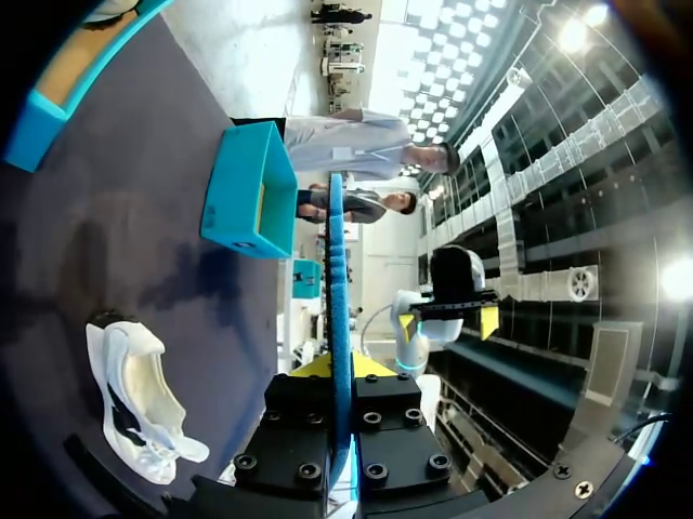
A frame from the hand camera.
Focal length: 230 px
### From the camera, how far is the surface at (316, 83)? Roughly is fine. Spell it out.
four hundred fifty-eight centimetres

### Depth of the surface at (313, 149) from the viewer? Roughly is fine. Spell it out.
one hundred thirteen centimetres

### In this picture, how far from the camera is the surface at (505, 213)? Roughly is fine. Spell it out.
three hundred ninety-six centimetres

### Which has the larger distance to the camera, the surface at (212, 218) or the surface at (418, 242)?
the surface at (418, 242)

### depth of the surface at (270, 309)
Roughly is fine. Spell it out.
ninety-six centimetres

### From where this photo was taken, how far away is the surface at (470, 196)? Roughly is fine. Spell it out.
five hundred fifty centimetres

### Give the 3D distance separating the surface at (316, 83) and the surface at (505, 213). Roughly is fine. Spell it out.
five hundred fifty-eight centimetres

